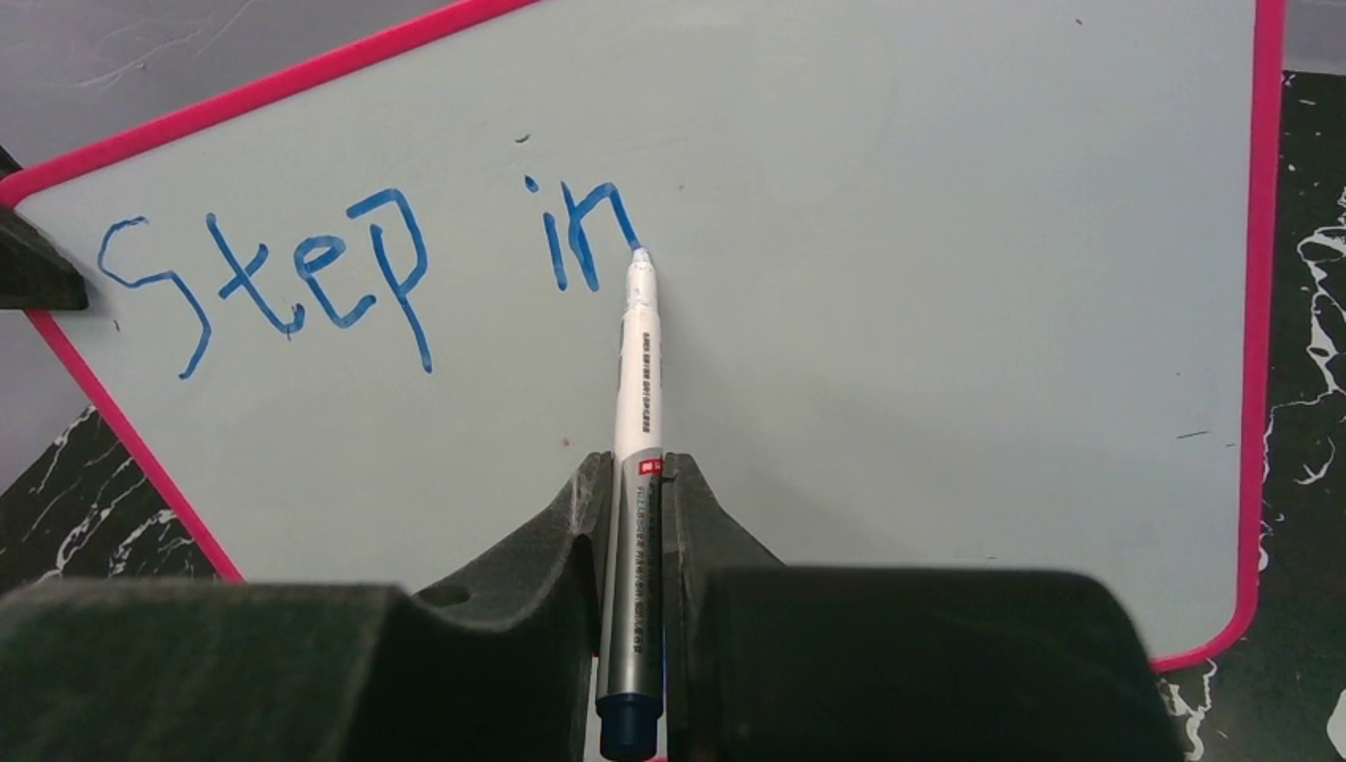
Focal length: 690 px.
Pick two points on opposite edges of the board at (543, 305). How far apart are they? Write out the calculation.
True size ≈ 33.5 cm
Endpoints: (91, 287), (1265, 334)
Size in pixels = √((1265 - 91)² + (334 - 287)²) = 1175 px
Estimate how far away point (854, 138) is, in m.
0.173
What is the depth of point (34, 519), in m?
0.485
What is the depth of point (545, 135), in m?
0.177
